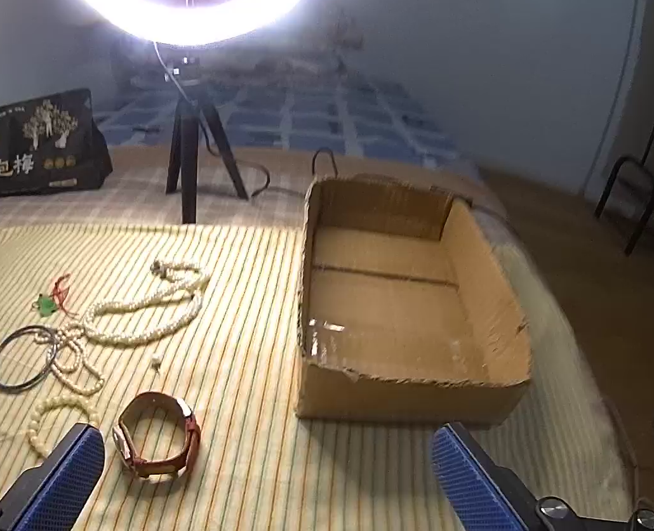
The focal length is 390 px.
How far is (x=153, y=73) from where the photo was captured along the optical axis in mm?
1056

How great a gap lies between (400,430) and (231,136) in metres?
0.657

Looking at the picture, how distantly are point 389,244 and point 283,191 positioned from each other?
172 millimetres

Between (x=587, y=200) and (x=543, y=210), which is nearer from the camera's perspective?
(x=543, y=210)

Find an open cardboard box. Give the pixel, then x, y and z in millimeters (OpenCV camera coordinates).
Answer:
(404, 298), at (75, 30, 371)

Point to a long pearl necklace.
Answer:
(143, 320)

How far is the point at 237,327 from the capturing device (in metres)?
0.317

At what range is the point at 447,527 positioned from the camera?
0.204m

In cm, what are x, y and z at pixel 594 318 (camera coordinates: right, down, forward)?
(83.6, 12.8, 99.6)

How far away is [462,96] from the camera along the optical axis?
5.268 feet

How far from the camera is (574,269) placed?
1.194 m

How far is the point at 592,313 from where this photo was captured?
1.013m

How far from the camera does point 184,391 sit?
260 millimetres

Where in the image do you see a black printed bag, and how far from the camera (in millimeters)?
(39, 146), 445 millimeters

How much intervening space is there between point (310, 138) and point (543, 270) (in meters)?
0.872

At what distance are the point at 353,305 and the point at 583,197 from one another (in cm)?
210.2

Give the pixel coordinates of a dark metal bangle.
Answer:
(26, 358)

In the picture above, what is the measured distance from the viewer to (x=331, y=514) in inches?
8.09

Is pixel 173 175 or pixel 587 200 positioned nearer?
pixel 173 175

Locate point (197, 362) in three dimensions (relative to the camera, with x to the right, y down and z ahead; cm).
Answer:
(-9.8, 7.4, 28.1)

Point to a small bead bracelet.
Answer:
[48, 415]

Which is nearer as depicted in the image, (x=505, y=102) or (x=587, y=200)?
(x=505, y=102)

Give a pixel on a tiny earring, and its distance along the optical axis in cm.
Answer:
(157, 361), 27.4 cm
